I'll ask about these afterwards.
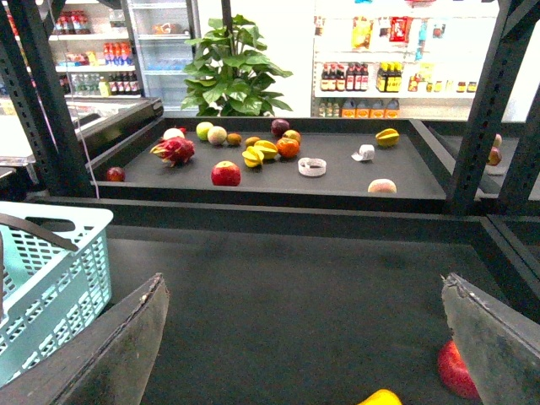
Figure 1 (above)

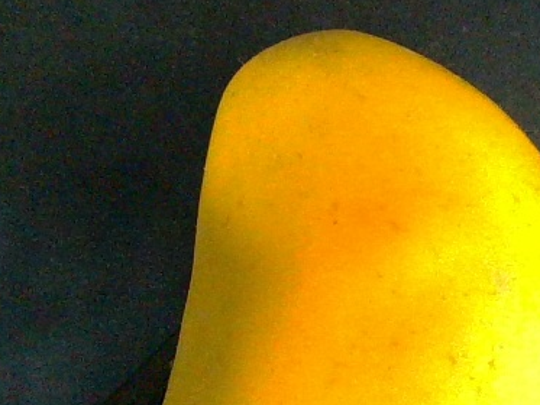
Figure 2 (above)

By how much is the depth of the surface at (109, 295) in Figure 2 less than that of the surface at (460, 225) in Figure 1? 25.4 inches
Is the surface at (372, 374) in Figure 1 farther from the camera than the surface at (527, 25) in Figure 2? yes
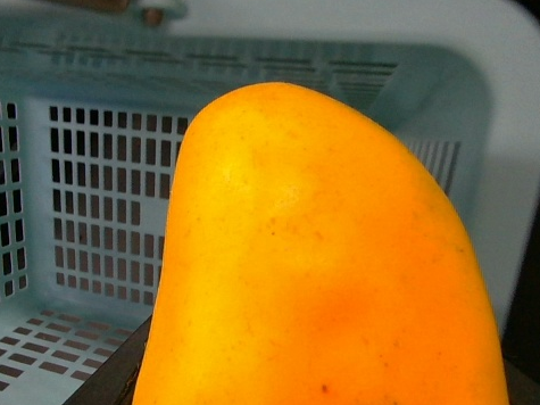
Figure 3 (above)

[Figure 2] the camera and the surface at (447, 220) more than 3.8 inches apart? no
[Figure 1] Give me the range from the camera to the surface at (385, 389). 20.0 inches
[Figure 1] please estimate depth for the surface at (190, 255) 31.5 inches
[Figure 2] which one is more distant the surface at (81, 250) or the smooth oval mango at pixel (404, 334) the surface at (81, 250)
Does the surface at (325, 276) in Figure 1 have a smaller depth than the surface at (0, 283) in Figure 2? no
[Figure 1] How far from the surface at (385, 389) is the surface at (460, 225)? 17.9 inches
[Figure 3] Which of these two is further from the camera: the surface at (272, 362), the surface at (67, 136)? the surface at (67, 136)
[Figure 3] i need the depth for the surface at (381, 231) 2.6 inches
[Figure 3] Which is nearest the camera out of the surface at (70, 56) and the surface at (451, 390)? the surface at (451, 390)
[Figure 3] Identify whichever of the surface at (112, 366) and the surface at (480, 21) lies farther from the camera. the surface at (480, 21)
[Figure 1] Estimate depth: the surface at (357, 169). 46.4 inches
